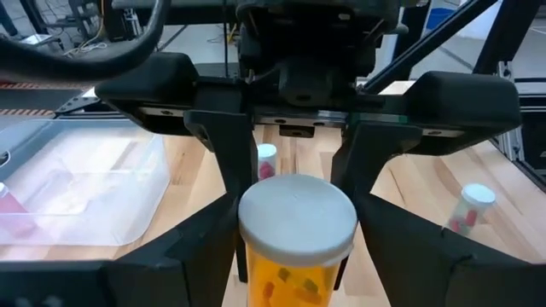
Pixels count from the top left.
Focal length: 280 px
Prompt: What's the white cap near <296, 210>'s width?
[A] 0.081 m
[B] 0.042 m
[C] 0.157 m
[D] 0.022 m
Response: B

